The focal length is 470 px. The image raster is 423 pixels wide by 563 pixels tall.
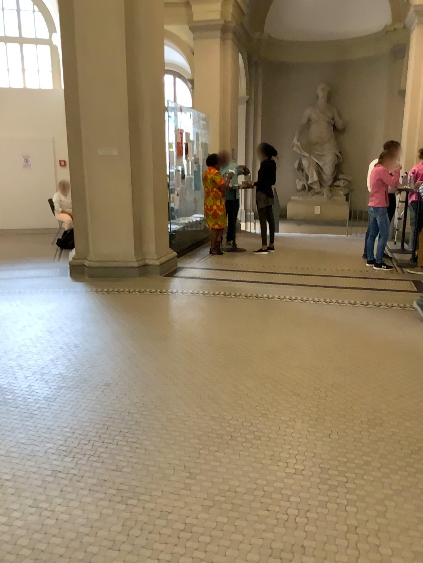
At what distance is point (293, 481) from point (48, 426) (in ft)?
4.44

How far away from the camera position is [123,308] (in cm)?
474

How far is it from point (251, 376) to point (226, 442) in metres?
0.83

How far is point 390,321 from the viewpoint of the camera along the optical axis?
14.3 feet

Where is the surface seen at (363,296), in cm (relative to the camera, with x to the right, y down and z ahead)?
(158, 18, 491)

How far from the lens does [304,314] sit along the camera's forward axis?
4520 millimetres

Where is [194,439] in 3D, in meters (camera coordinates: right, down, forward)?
(-0.10, 0.84, 2.45)

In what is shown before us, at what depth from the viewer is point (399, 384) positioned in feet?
10.1

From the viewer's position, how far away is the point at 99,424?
2602 mm

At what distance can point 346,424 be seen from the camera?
8.55 feet

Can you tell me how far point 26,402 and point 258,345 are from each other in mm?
1767

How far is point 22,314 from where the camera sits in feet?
14.9

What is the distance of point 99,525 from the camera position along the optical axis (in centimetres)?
187

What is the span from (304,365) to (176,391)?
98 cm

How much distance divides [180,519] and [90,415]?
3.26ft

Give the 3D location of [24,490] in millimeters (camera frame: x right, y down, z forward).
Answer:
(-835, 936, 2082)

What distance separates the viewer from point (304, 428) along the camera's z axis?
256 centimetres

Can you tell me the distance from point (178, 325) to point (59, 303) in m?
1.44
